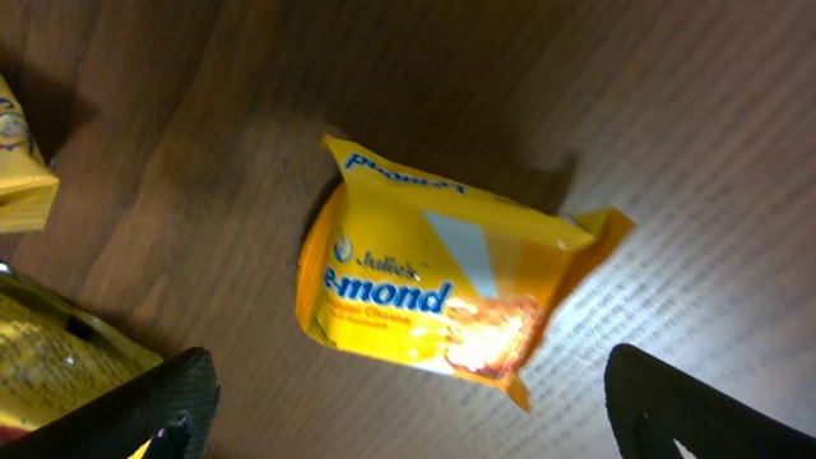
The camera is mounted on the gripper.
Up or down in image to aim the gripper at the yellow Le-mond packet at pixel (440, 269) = up
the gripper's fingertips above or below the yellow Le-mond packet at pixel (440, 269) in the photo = below
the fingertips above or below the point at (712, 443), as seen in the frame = above
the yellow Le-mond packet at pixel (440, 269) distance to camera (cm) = 10
